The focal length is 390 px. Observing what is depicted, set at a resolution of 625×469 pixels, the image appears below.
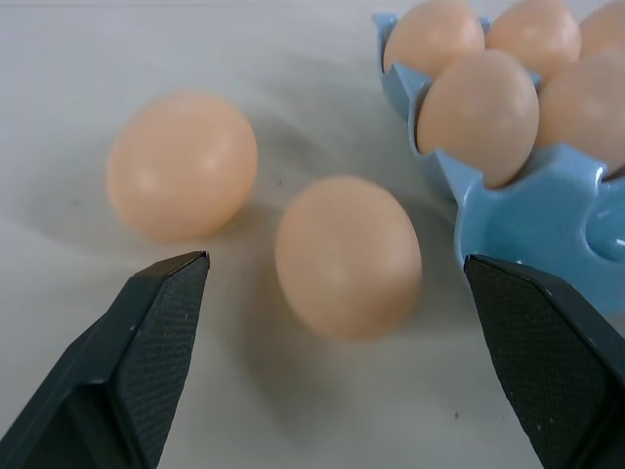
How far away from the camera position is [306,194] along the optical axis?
10.2cm

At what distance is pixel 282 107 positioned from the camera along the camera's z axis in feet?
0.53

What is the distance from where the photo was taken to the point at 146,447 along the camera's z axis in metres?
0.06

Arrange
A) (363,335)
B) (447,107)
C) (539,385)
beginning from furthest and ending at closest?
(447,107)
(363,335)
(539,385)

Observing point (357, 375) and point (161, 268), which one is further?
point (357, 375)

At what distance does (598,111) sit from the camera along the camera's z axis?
0.11m

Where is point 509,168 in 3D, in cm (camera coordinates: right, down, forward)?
(6.2, -2.1, 11.9)

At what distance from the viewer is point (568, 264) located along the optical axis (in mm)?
112

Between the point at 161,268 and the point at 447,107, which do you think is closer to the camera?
the point at 161,268

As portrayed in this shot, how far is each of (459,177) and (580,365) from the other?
0.06 meters

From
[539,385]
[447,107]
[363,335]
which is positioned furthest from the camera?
[447,107]

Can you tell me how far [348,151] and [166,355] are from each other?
0.359ft

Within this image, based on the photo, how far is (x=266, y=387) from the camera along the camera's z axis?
3.86 inches

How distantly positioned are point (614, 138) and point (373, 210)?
79mm

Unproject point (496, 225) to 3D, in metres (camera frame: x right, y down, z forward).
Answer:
(0.057, -0.003, 0.118)

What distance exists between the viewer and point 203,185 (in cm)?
10.1

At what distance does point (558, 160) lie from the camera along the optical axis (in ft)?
0.36

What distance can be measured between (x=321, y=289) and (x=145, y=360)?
41mm

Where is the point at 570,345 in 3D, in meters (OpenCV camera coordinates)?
(0.043, 0.018, 0.063)

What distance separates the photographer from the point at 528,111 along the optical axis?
0.12m

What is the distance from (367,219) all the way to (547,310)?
4.2 centimetres
